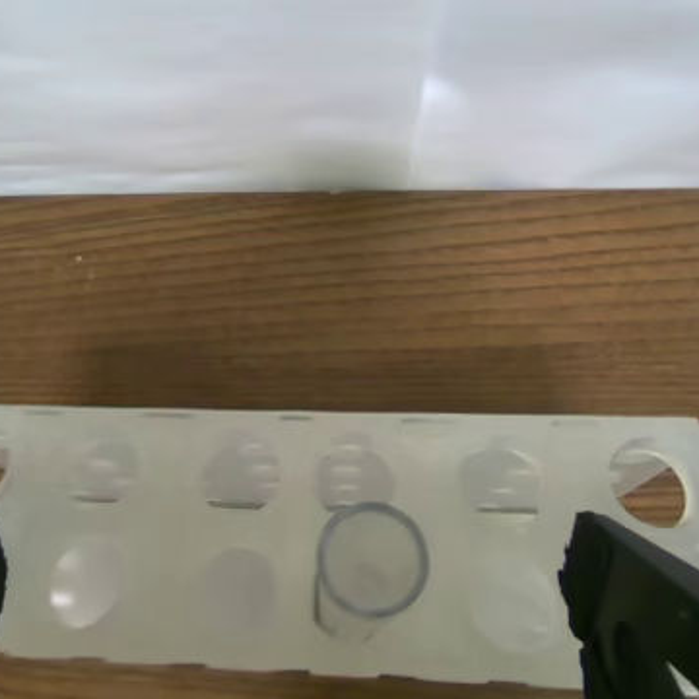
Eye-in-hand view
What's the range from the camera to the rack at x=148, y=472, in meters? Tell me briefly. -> The distance from the camera to the rack at x=148, y=472 is 0.143 m.
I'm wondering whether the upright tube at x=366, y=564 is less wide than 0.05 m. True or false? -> True
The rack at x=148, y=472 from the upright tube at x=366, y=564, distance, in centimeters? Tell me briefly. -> The Euclidean distance from the rack at x=148, y=472 to the upright tube at x=366, y=564 measures 5.1 cm.
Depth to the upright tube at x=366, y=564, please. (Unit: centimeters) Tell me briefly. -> In camera coordinates, the upright tube at x=366, y=564 has a depth of 13.3 cm.
